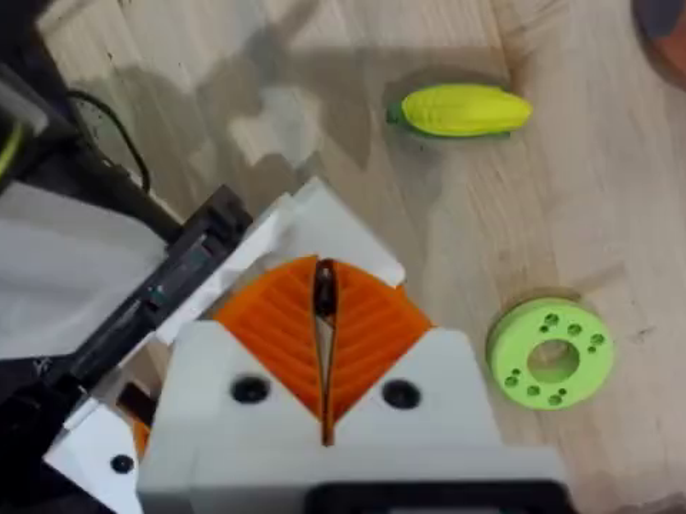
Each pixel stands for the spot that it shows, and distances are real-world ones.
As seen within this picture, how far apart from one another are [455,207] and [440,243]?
0.090 ft

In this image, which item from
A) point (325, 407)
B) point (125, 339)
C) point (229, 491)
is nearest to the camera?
point (229, 491)

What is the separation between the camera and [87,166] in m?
0.19

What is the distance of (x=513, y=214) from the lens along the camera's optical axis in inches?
14.77

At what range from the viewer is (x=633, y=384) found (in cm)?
41.7

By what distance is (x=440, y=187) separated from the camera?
0.37 meters

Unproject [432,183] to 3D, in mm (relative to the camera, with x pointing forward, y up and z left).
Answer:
(367, 51, -61)

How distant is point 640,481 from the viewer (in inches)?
17.47

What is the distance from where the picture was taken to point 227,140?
0.35m

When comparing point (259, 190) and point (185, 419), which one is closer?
point (185, 419)

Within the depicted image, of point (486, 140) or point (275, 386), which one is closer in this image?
point (275, 386)

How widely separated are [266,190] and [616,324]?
0.907ft

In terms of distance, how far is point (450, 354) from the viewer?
12.6 cm

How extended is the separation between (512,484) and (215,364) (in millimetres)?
67

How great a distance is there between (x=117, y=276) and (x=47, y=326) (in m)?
0.03

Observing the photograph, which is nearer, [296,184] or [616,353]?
[296,184]

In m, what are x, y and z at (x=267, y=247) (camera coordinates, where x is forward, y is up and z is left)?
(0.190, 0.003, 0.028)

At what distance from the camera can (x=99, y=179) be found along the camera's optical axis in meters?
0.19

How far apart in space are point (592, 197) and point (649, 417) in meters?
0.19

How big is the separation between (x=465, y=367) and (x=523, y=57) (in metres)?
0.28

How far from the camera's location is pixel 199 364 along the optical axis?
121 millimetres

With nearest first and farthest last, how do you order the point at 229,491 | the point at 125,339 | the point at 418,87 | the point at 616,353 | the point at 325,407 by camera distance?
the point at 229,491
the point at 325,407
the point at 125,339
the point at 418,87
the point at 616,353

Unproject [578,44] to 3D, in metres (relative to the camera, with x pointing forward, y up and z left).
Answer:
(0.343, 0.136, -0.150)
